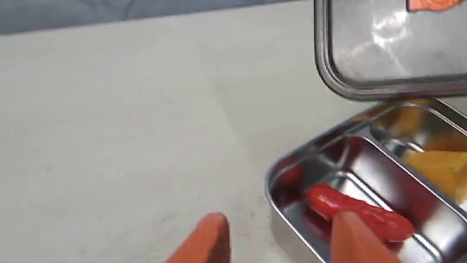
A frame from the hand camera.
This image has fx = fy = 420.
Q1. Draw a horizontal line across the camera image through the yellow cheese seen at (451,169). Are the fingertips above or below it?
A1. In the camera image, the fingertips are below the yellow cheese seen at (451,169).

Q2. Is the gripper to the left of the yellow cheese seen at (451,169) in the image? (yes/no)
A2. Yes.

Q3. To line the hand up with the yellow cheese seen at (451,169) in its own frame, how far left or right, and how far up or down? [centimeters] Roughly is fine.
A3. You'd move 16 centimeters right and 10 centimeters down.

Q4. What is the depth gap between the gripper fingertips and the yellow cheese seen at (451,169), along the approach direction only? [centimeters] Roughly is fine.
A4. 25 centimeters along the approach axis.

